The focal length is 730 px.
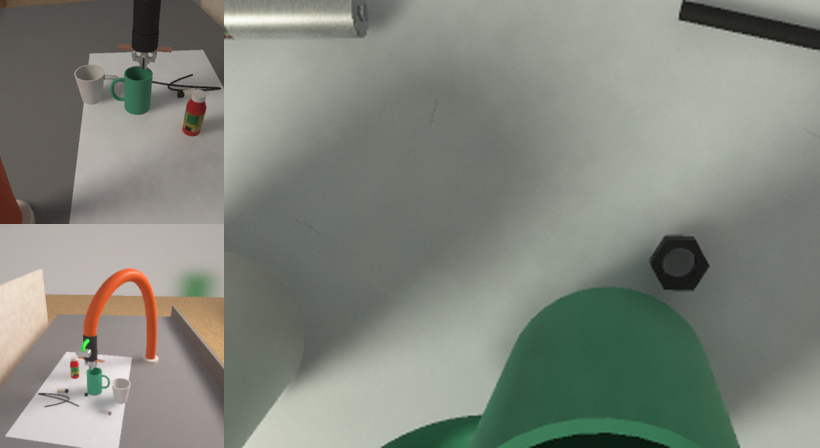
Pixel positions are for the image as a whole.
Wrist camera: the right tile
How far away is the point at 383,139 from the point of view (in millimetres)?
238

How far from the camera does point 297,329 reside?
245 mm

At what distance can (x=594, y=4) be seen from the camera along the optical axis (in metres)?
0.22

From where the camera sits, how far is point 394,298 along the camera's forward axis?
24.6 centimetres

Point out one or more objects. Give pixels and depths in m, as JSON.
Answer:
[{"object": "nut", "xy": [680, 280], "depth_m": 0.226}, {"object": "battery", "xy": [274, 12], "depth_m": 0.222}]

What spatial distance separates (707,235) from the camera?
0.752ft

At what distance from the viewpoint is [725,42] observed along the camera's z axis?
22.0 cm

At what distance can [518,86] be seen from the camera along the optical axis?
0.23 m

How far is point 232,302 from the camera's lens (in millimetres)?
211
